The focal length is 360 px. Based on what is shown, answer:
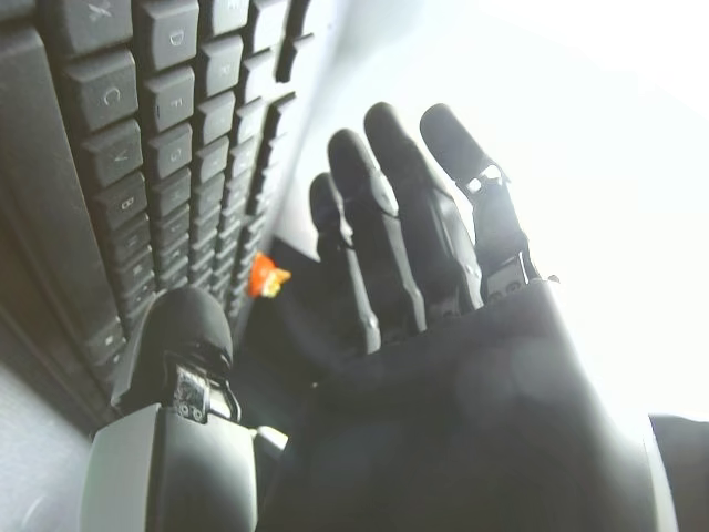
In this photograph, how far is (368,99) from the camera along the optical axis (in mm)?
416
